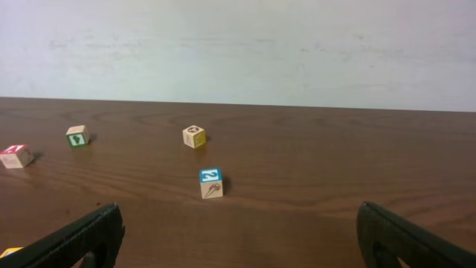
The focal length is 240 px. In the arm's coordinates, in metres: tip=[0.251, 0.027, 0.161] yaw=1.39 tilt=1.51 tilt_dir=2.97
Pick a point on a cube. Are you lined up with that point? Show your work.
Cube: at (194, 133)
Spot straight below the gripper: below the picture
Offset right in the picture ≈ -0.086 m
Offset up in the picture ≈ 0.321 m
Picture right, in the arm's axes = (cos(yaw), sin(yaw)) = (cos(1.39), sin(1.39)) = (0.180, 0.984)
Picture up, in the arm's axes = (-sin(yaw), cos(yaw)) = (-0.984, 0.180)
Move = offset right · picture right + offset up · picture up = -0.086 · (0.180, 0.984) + 0.321 · (-0.984, 0.180) = (-0.331, -0.027) m
Target = tip + move = (0.251, 0.027) + (-0.331, -0.027) = (-0.080, 0.000) m
Length of the move = √((-0.331)² + (-0.027)²) = 0.332 m
Lined up (within 0.02 m)? 0.332 ≥ 0.02, so no
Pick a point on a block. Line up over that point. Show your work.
Block: at (210, 174)
Spot straight below the gripper: below the picture
Offset right in the picture ≈ -0.044 m
Offset up in the picture ≈ 0.203 m
Picture right, in the arm's axes = (cos(yaw), sin(yaw)) = (cos(1.39), sin(1.39)) = (0.180, 0.984)
Picture up, in the arm's axes = (-sin(yaw), cos(yaw)) = (-0.984, 0.180)
Move = offset right · picture right + offset up · picture up = -0.044 · (0.180, 0.984) + 0.203 · (-0.984, 0.180) = (-0.208, -0.007) m
Target = tip + move = (0.251, 0.027) + (-0.208, -0.007) = (0.043, 0.020) m
Length of the move = √((-0.208)² + (-0.007)²) = 0.208 m
Already lined up (within 0.02 m)? 0.208 ≥ 0.02, so no
